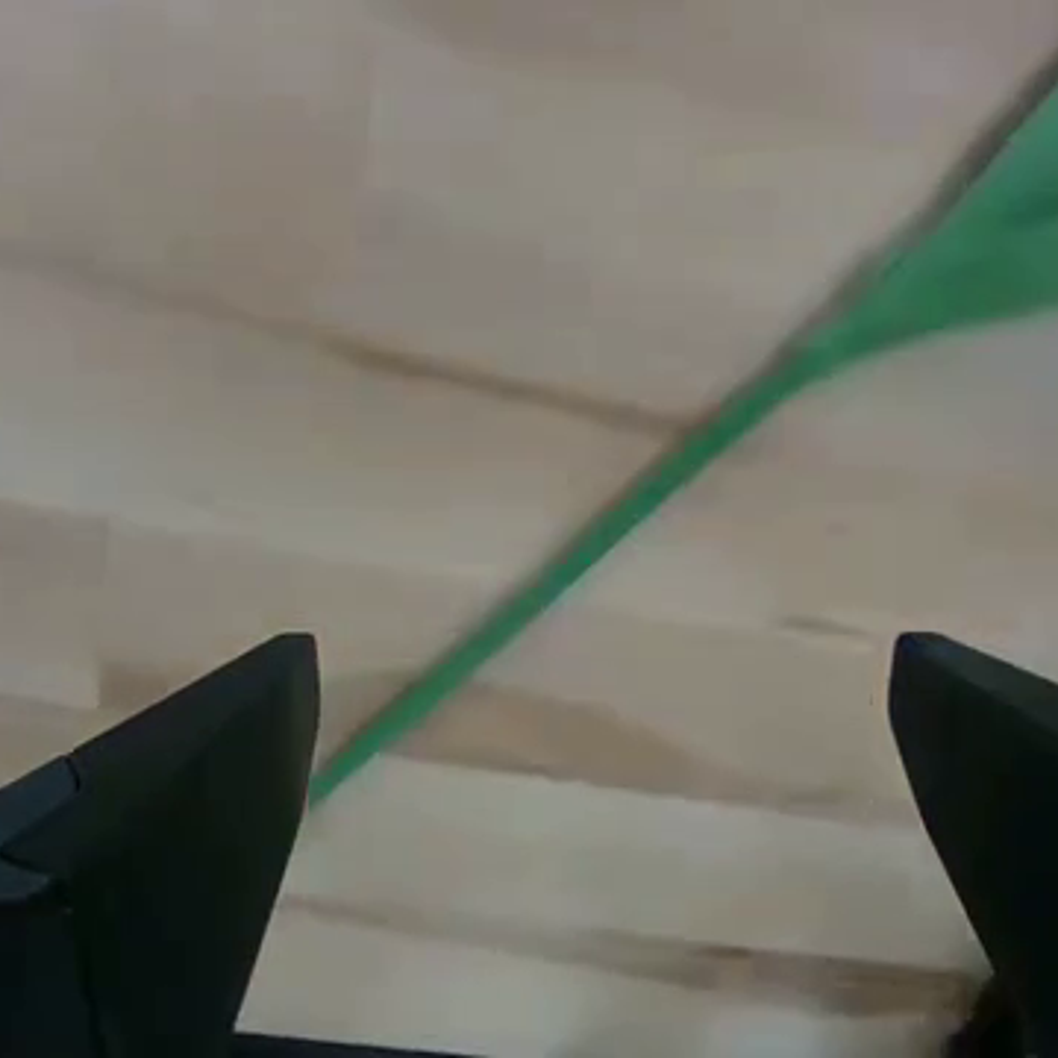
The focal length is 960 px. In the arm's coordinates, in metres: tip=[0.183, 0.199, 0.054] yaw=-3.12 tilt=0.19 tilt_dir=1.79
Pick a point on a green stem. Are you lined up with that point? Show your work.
Green stem: pixel (677, 471)
Going straight down, the gripper lands at: (584, 428)
Error right in the picture ≈ 0.017 m
Error up in the picture ≈ -0.008 m
Picture right, in the arm's axes = (cos(yaw), sin(yaw)) = (cos(-3.12), sin(-3.12)) = (-1.000, -0.022)
Picture up, in the arm's axes = (-sin(yaw), cos(yaw)) = (0.022, -1.000)
Move = error right × picture right + error up × picture up = 0.017 × (-1.000, -0.022) + (-0.008) × (0.022, -1.000) = (-0.017, 0.008) m
Goal = tip + move = (0.183, 0.199) + (-0.017, 0.008) = (0.166, 0.207) m
Distance to move = √((-0.017)² + 0.008²) = 0.019 m
Lined up (within 0.02 m)? 0.019 < 0.02, so yes
